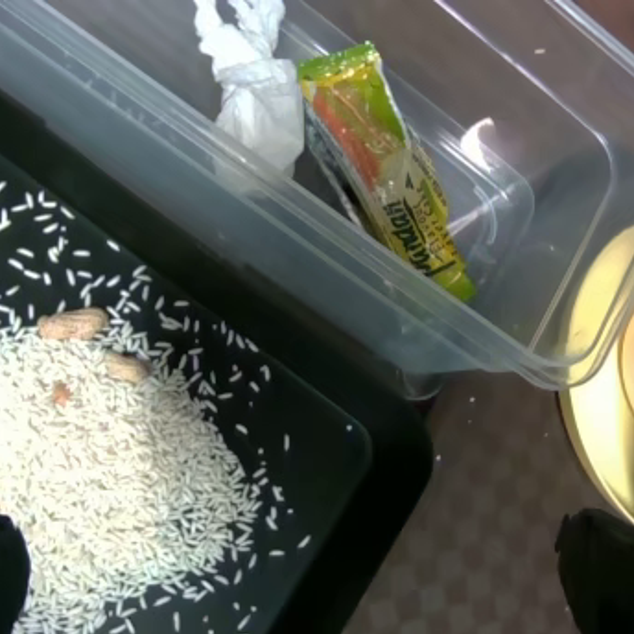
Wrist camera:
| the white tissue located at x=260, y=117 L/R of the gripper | left |
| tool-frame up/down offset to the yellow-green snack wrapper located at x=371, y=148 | up: 1 inch |
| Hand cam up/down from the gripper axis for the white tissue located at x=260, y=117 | up |
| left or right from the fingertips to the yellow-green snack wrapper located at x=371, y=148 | right |
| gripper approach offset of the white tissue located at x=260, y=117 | 8 inches |
